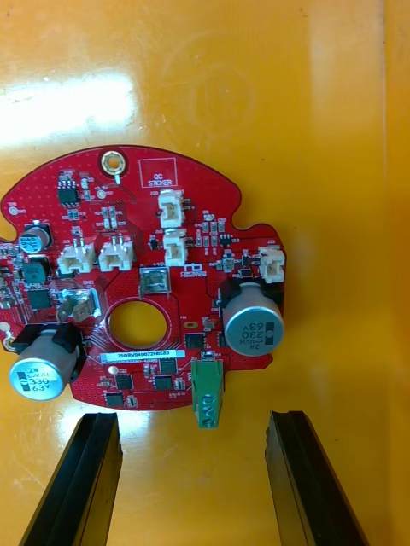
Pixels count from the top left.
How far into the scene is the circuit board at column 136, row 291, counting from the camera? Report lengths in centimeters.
about 10.1 cm
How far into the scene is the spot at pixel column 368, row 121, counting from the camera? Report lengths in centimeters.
about 9.6 cm
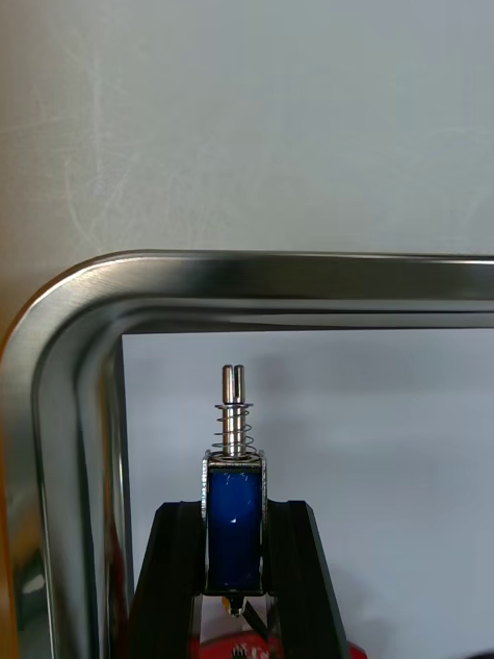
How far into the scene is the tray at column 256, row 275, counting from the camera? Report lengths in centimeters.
about 10.3 cm
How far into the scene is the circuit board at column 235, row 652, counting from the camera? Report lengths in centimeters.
about 13.7 cm
